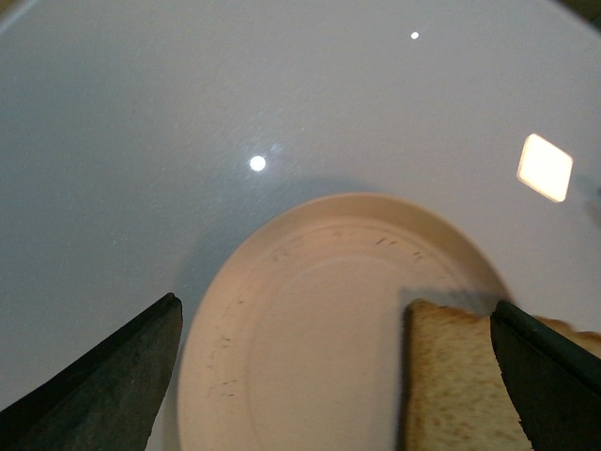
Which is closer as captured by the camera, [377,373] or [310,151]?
[377,373]

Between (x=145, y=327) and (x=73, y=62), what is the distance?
240 mm

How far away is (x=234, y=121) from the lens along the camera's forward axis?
0.873 feet

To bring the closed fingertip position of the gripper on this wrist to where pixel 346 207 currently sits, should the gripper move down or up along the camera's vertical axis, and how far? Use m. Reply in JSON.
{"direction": "up", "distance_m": 0.036}

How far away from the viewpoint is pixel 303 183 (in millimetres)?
268

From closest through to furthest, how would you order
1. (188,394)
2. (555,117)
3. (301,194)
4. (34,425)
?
(34,425)
(188,394)
(301,194)
(555,117)

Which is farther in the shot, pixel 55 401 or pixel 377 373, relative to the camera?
pixel 377 373

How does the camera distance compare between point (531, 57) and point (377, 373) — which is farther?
point (531, 57)

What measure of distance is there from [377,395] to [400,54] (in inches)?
11.03

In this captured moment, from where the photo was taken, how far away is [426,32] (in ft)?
1.145

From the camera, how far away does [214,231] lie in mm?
241

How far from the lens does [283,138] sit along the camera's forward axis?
273mm

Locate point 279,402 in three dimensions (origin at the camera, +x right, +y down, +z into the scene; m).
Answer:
(-0.012, 0.098, 0.213)

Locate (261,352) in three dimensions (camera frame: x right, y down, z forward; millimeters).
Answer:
(-23, 72, 220)

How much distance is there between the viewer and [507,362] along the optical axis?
0.303 ft

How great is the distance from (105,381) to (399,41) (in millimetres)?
355

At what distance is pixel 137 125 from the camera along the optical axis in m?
0.246

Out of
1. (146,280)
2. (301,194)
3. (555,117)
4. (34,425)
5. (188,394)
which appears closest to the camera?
(34,425)

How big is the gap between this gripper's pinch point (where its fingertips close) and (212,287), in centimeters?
11.7

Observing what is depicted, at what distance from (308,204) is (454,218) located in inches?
5.38

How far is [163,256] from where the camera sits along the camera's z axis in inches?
9.00

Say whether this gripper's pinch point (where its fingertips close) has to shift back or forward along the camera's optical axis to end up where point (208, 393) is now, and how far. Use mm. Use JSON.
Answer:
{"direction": "forward", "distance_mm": 95}

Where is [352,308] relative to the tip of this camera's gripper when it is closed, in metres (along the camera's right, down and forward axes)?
(0.025, 0.029, 0.143)

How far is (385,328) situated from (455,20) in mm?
313

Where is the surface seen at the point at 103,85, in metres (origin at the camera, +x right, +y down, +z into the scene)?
(-0.131, -0.097, 0.248)

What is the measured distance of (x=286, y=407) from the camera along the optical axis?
0.214 m

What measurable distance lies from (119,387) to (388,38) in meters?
0.349
